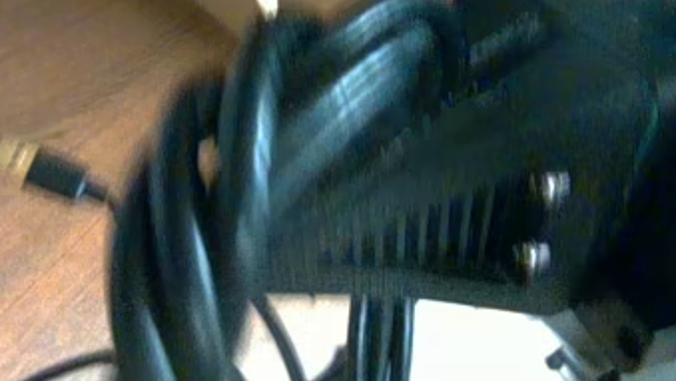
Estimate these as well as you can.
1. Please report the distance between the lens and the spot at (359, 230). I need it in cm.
13.3 centimetres
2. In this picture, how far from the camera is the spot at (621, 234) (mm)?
144 millimetres
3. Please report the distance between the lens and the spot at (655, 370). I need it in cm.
14.7 centimetres
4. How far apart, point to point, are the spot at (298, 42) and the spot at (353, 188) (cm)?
3.3 centimetres
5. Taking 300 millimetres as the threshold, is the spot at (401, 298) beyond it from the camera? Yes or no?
no
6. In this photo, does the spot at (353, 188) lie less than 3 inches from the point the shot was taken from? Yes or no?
no
